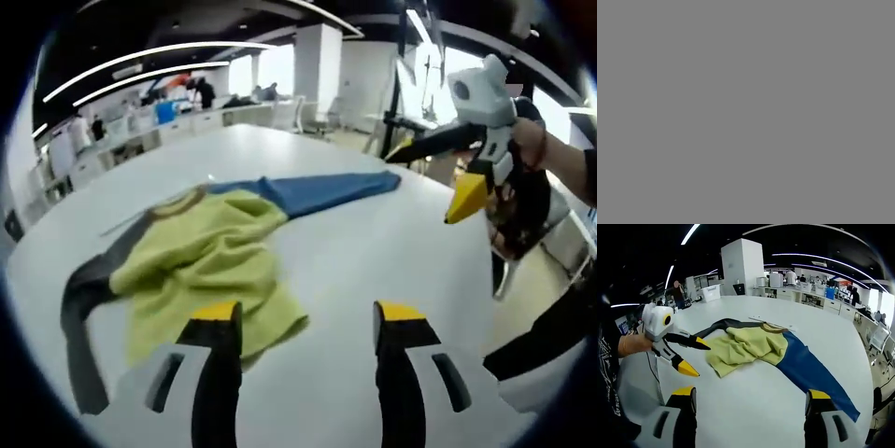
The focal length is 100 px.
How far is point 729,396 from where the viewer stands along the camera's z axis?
20.9 cm

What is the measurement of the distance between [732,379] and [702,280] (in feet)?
22.839

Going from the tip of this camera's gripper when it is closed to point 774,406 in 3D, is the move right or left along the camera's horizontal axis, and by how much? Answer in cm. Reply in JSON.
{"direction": "right", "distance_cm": 4.4}

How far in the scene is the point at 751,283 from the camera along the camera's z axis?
8.430 feet

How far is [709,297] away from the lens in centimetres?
119.1

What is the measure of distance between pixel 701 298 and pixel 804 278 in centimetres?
621.8

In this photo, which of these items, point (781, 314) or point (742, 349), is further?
point (781, 314)

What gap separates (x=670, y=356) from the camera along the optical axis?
0.484 ft

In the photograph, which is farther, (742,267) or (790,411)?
(742,267)

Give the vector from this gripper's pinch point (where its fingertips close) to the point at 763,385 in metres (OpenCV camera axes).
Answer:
(0.023, 0.048, 0.103)

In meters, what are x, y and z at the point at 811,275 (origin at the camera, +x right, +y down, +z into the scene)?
(3.825, -4.253, 4.057)

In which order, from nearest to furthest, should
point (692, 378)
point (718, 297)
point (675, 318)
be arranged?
point (692, 378) < point (675, 318) < point (718, 297)

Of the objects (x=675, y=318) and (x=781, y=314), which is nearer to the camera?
(x=781, y=314)

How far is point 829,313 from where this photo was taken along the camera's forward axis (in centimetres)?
62.4

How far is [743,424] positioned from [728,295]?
3539 mm

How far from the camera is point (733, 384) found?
0.237 metres

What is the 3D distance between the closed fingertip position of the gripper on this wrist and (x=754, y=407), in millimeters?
102

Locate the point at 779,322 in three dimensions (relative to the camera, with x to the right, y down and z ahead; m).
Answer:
(0.160, -0.115, 0.497)

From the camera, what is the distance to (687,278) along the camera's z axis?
404.1cm

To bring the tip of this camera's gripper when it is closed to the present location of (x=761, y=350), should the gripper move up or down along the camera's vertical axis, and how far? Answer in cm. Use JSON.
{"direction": "up", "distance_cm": 3.7}

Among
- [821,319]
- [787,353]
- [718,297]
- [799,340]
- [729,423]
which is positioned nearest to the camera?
[729,423]

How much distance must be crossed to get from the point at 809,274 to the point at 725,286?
529.4 centimetres

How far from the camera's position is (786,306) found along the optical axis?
0.730 m

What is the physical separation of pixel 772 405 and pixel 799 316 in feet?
1.836

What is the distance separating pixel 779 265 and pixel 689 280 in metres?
5.775

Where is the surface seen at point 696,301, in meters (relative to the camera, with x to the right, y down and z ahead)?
(-0.982, -0.784, 1.496)

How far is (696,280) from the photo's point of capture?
460.8cm
